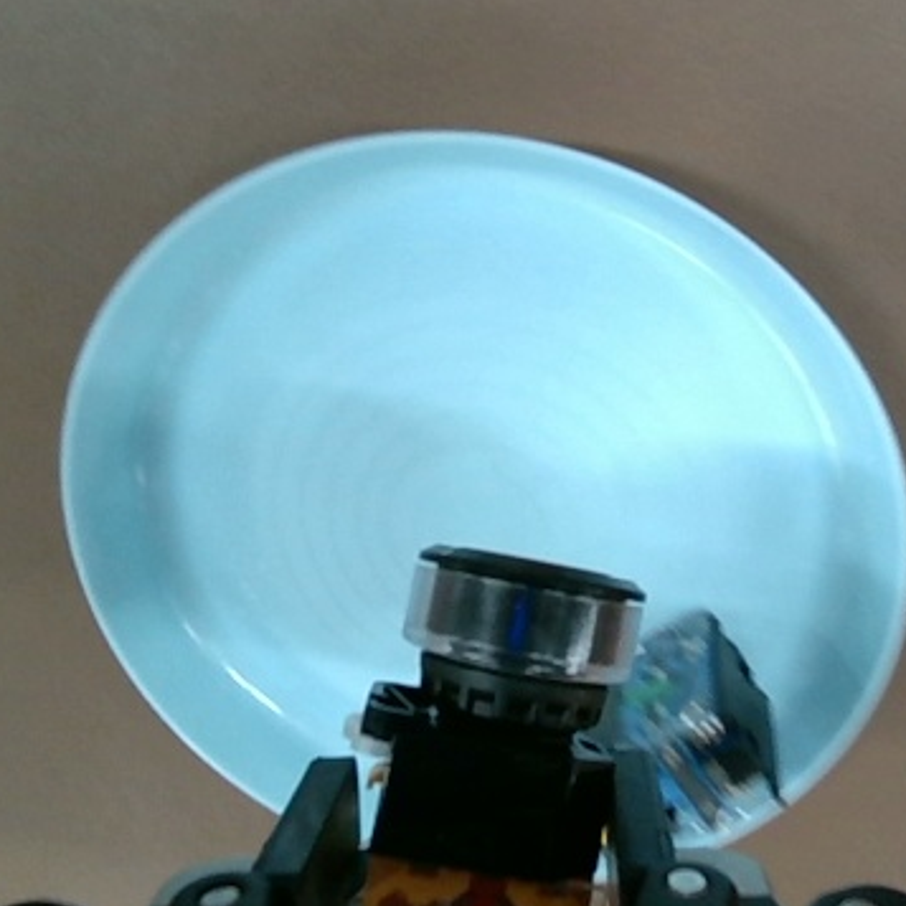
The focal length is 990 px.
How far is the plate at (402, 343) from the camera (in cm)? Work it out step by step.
Real size: about 17.8 cm
Opposite edges: (62, 478), (899, 458)
Apparent size = sqrt((899 - 62)^2 + (478 - 458)^2) = 837 px
Depth = focal length * real size / apparent size = 990 * 17.8 / 837 = 21.1 cm
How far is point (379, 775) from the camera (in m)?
0.146
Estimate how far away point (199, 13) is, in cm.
19.1
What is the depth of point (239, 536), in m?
0.235
